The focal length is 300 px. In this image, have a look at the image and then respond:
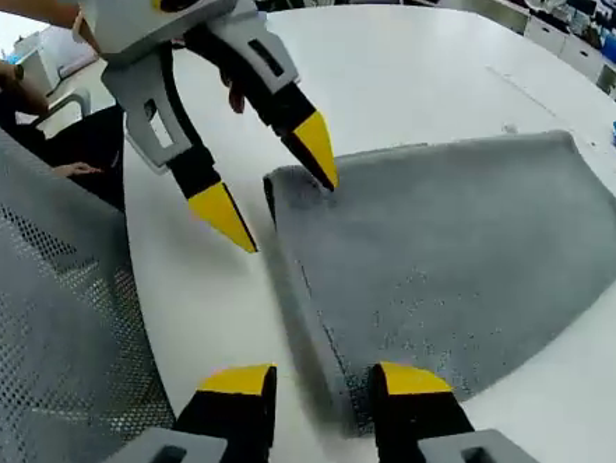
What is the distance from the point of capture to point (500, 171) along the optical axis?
0.693 ft

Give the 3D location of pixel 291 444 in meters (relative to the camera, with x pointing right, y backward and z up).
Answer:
(-0.009, -0.121, -0.107)

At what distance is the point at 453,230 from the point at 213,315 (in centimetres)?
16.0

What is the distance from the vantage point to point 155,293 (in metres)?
0.171

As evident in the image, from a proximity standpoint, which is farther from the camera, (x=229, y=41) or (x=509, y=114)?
(x=509, y=114)

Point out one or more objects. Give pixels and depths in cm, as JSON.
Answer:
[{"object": "towel", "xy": [454, 258], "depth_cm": 16.7}]

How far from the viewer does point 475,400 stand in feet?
0.415

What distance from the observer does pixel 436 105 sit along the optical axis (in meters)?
0.295

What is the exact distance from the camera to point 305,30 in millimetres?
464

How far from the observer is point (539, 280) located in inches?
6.19

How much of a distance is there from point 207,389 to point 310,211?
124 millimetres

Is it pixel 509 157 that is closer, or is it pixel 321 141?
pixel 321 141

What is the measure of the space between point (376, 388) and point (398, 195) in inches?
5.27

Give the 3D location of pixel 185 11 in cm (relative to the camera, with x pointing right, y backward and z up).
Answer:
(-5.4, -9.4, 9.6)

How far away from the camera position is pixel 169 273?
0.588 ft

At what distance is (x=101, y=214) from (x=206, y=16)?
0.169 metres

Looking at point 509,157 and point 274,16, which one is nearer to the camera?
point 509,157

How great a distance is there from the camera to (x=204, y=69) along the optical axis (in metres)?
0.366
